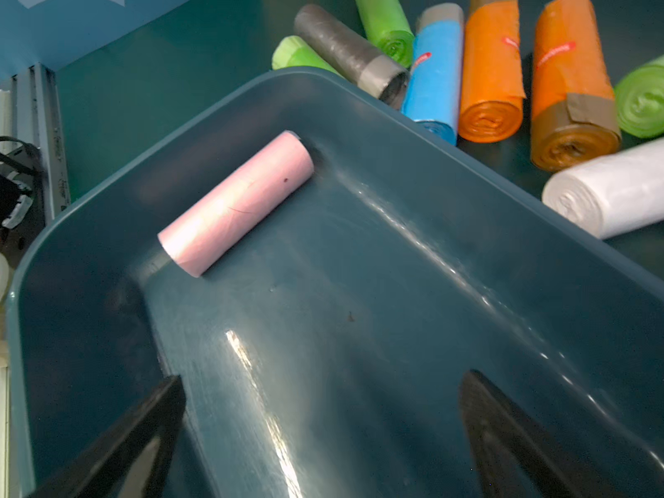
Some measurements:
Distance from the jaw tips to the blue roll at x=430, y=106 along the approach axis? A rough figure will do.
7 in
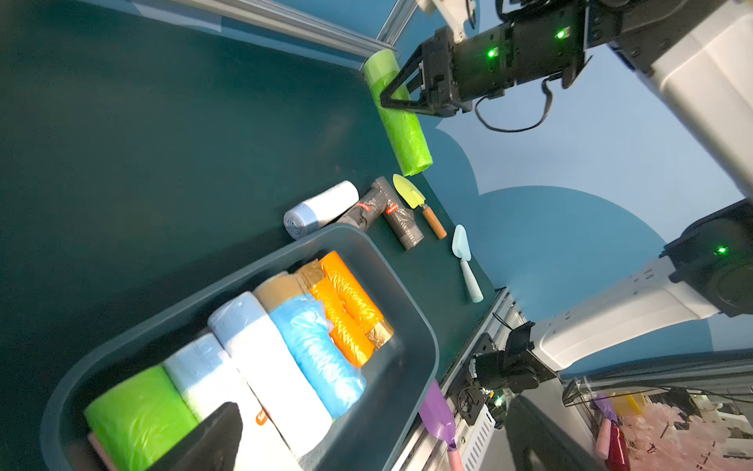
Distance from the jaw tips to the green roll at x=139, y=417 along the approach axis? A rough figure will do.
2 in
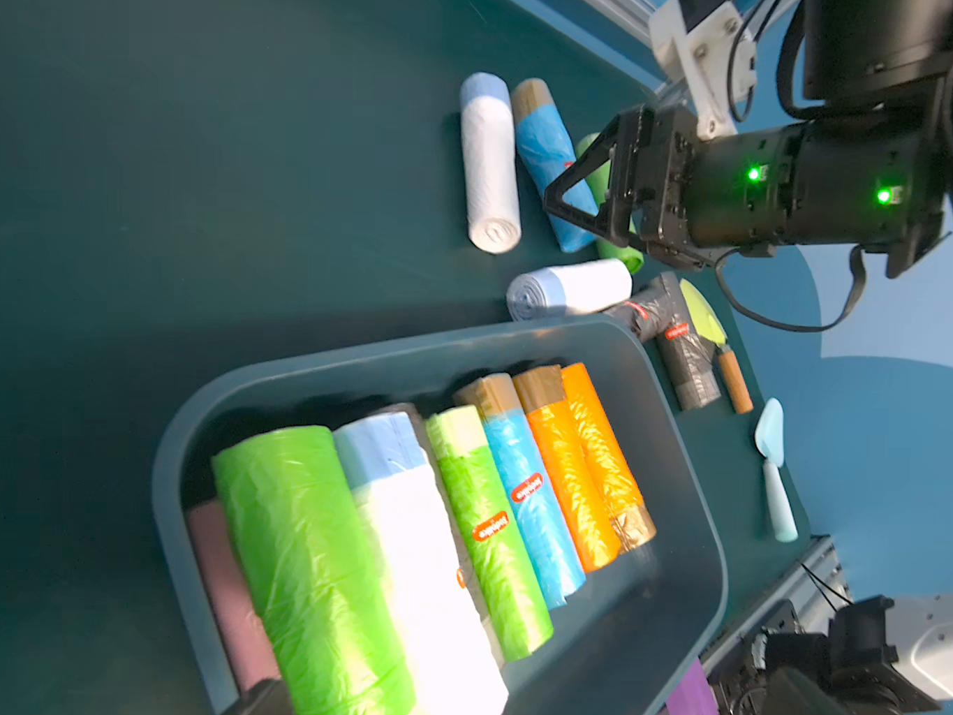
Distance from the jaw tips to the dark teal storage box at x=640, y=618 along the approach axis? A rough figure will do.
8 in
